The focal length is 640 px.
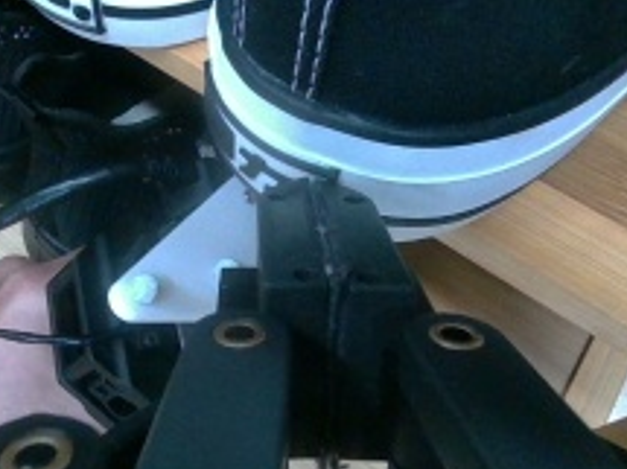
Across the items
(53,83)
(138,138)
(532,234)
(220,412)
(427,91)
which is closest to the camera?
(220,412)

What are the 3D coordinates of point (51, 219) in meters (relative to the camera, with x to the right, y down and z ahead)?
(-0.109, -0.006, 0.253)

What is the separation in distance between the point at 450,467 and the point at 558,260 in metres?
0.08

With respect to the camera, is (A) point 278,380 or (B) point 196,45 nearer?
(A) point 278,380

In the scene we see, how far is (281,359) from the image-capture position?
70 mm

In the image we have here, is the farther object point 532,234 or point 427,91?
point 532,234

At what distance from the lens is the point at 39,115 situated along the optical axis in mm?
200

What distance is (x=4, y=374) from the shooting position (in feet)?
0.70

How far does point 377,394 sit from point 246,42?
0.07 metres

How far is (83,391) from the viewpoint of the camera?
20.0cm

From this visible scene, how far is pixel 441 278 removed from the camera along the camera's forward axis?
13.14 inches

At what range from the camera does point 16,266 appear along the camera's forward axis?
9.08 inches

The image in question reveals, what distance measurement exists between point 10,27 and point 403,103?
209mm

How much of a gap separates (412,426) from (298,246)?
0.03m

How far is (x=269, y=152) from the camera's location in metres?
0.12

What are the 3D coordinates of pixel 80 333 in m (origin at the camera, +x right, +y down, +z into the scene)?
(-0.073, 0.031, 0.194)

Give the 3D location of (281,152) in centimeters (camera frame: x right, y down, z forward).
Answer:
(-0.6, -1.4, 11.2)

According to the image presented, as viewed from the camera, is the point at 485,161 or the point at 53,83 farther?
the point at 53,83

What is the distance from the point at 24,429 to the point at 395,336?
44 millimetres

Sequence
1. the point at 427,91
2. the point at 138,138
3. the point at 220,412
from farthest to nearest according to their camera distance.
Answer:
1. the point at 138,138
2. the point at 427,91
3. the point at 220,412

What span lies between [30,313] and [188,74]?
11.6 centimetres

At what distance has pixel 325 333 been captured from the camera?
8.2 centimetres

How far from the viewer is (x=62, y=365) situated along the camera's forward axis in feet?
0.65
